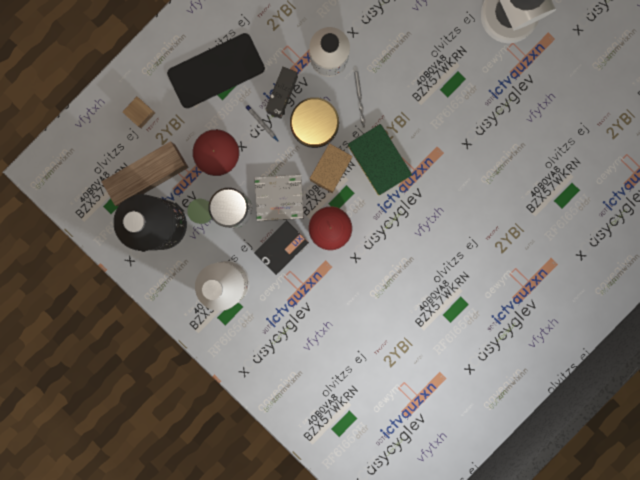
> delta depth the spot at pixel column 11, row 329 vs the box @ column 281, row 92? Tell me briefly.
It's 3.2 ft deeper.
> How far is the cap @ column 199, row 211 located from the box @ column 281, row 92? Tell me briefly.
Just about 0.8 ft.
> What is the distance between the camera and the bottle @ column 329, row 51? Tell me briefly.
Depth: 6.2 ft.
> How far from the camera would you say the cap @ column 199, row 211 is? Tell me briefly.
Its depth is about 6.6 ft.
